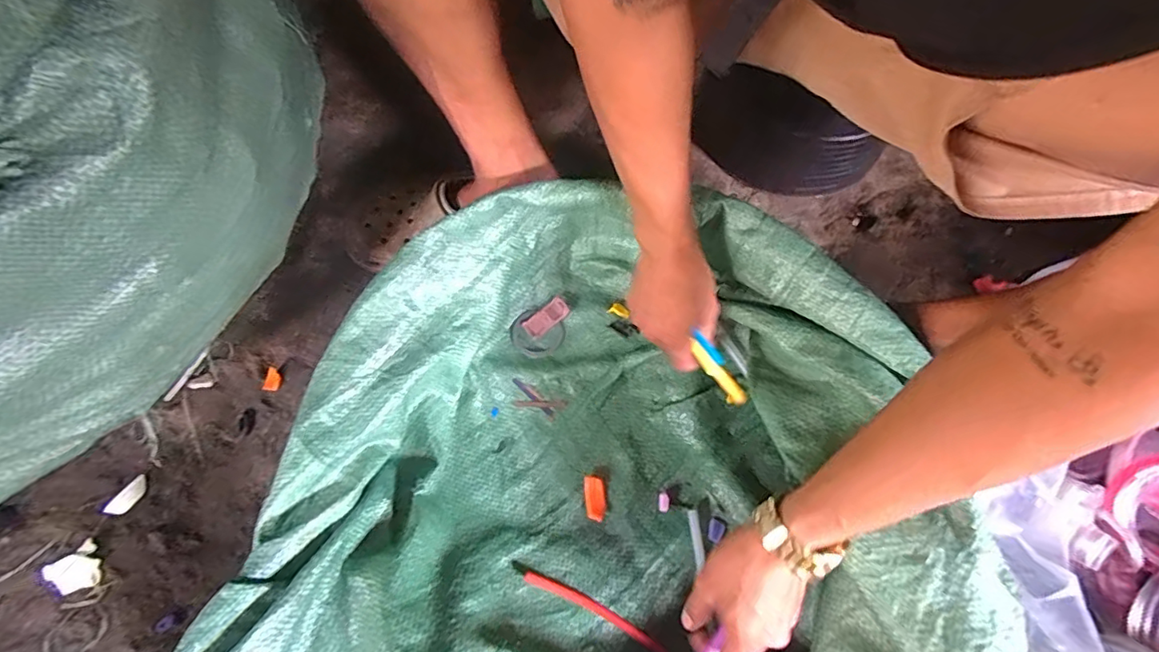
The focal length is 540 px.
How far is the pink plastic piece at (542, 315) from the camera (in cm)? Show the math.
Endpoints: (526, 332), (566, 302)
True size ≈ 5.8 cm
Apparent size = √((566 − 526)² + (332 − 302)²) = 50 px
Depth = focal length × true size ÷ apparent size = 540 × 5.8 ÷ 50 = 62.6 cm
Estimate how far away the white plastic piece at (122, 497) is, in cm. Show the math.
Endpoints: (103, 513), (145, 475)
True size ≈ 6.0 cm
Apparent size = √((145 − 103)² + (513 − 475)²) = 57 px
Depth = focal length × true size ÷ apparent size = 540 × 6.0 ÷ 57 = 56.8 cm
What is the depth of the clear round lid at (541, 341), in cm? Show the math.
Endpoints: (514, 320), (557, 348)
True size ≈ 5.8 cm
Apparent size = √((557 − 514)² + (348 − 320)²) = 51 px
Depth = focal length × true size ÷ apparent size = 540 × 5.8 ÷ 51 = 61.4 cm
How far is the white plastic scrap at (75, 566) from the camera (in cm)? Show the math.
Endpoints: (43, 581), (97, 546)
True size ≈ 6.5 cm
Apparent size = √((97 − 43)² + (581 − 546)²) = 64 px
Depth = focal length × true size ÷ apparent size = 540 × 6.5 ÷ 64 = 54.8 cm
